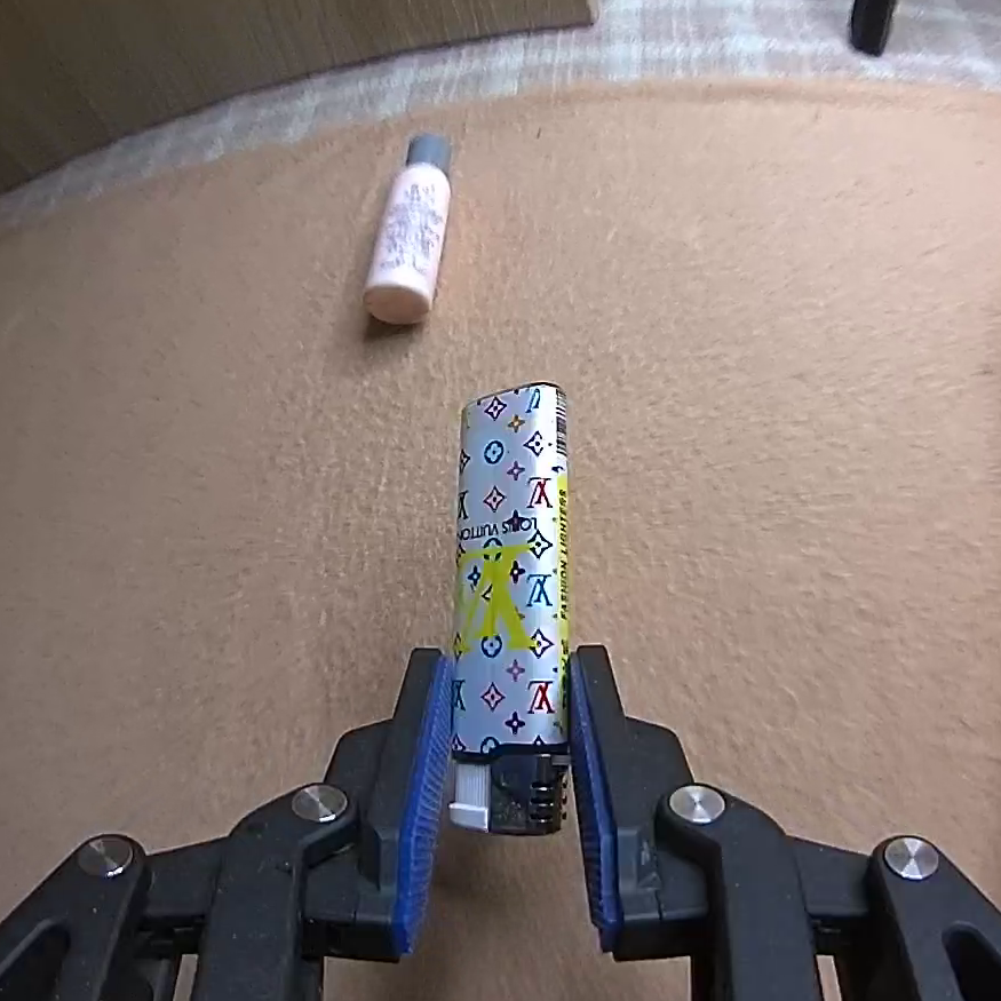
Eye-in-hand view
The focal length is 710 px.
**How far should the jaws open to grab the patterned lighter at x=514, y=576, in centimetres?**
1.9 centimetres

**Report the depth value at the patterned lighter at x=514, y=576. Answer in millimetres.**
112 millimetres

